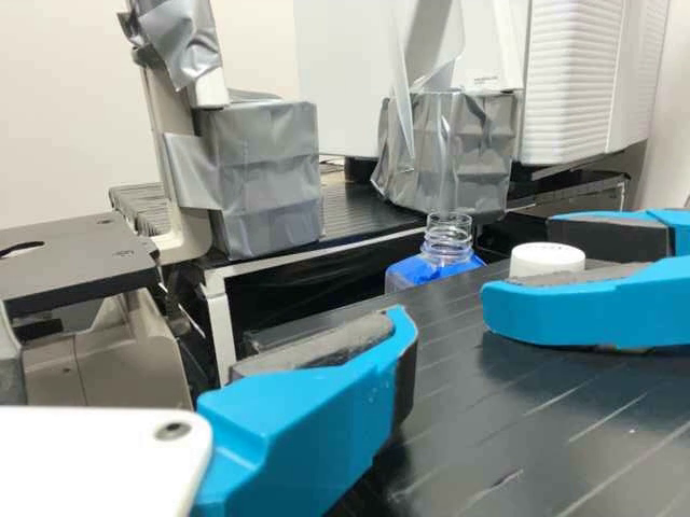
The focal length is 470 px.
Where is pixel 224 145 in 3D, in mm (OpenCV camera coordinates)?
(-85, -81, 336)

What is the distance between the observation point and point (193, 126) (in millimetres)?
338

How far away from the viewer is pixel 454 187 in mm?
442

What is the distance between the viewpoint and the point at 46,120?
878mm

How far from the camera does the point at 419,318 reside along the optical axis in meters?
0.25

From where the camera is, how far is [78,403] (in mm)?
321

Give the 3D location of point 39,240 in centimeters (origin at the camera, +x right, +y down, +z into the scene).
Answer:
(-22.7, -1.4, 35.3)

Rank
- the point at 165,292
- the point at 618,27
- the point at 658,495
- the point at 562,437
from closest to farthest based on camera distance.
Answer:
1. the point at 658,495
2. the point at 562,437
3. the point at 165,292
4. the point at 618,27

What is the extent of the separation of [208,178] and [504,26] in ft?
0.95

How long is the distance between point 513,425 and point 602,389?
45mm

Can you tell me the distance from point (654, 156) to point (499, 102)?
36.9 cm

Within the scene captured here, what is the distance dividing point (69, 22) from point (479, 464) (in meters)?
1.02

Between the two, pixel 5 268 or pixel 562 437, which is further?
pixel 5 268

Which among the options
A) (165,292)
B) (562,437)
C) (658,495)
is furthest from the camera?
(165,292)

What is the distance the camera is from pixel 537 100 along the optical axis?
0.46m

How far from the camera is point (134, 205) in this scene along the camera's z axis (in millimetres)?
635

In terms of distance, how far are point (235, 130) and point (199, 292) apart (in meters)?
0.13

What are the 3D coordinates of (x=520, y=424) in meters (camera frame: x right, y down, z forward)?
(0.061, 0.058, 0.166)

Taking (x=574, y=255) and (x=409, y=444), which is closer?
(x=409, y=444)

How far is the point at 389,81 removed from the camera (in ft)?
1.83

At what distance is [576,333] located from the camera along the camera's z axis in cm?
19.8

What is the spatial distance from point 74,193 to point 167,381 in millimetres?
742

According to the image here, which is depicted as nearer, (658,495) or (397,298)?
(658,495)
